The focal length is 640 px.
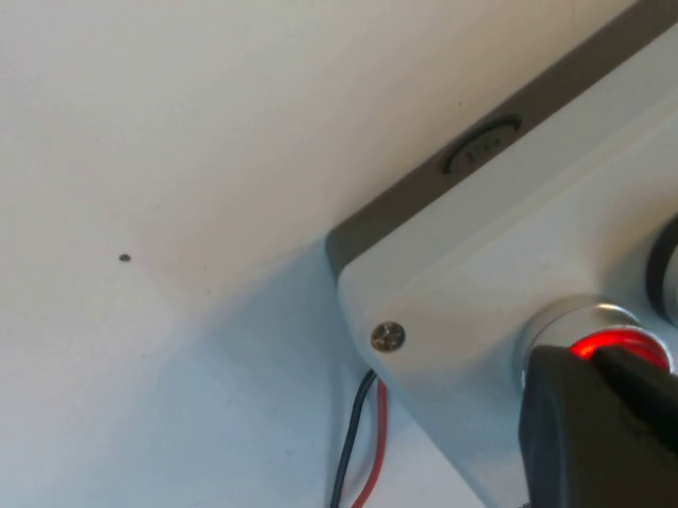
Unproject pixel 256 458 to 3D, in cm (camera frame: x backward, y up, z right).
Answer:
(-20.8, -6.3, -2.4)

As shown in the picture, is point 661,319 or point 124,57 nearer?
point 661,319

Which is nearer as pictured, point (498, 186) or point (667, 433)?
point (667, 433)

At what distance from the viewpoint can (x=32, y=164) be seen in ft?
0.567

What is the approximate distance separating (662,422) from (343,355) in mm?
118

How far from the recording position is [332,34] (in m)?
0.170

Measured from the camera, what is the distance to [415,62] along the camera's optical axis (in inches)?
6.83

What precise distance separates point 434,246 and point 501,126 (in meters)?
0.064

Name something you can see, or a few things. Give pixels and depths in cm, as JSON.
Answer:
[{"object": "glowing button", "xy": [595, 341], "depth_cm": 11.2}, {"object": "screw", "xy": [388, 337], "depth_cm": 12.1}]

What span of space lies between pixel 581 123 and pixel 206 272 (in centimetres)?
10.9

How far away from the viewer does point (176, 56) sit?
0.168 m

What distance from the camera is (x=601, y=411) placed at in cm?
9.2

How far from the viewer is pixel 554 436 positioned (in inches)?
3.69

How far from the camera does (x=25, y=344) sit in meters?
0.189

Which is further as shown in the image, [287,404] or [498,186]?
[287,404]

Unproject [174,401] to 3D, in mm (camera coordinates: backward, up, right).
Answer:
(-199, -43, -49)

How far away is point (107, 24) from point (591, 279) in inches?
5.12

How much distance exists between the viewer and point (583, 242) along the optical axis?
0.387 feet
